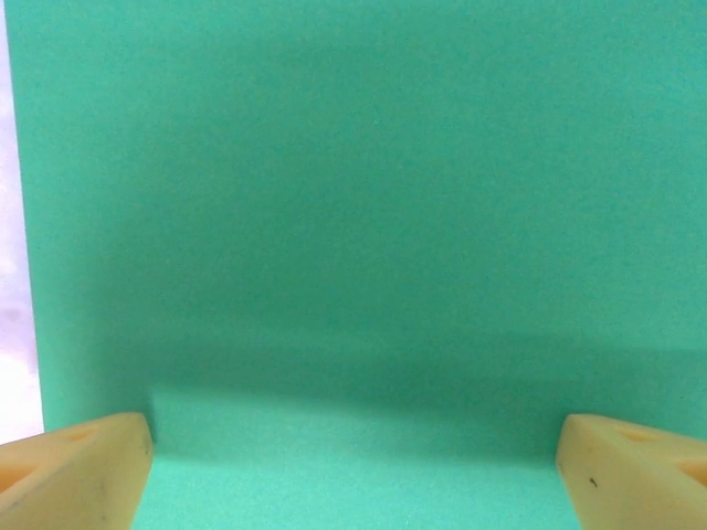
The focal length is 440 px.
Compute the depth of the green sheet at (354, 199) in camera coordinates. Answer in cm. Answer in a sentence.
The green sheet at (354, 199) lies at roughly 8.0 cm from the camera.
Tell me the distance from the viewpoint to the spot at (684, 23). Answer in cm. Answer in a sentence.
From the lens, the spot at (684, 23) is about 7.1 cm away.
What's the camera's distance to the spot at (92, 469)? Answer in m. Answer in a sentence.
The camera is separated from the spot at (92, 469) by 0.074 m.
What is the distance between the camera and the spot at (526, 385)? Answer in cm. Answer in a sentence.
Seen from the camera, the spot at (526, 385) lies at a depth of 8.8 cm.
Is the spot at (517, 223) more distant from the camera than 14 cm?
no
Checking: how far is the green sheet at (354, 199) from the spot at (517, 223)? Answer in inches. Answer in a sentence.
In the real scene, the green sheet at (354, 199) and the spot at (517, 223) are separated by 1.2 in, point to point.
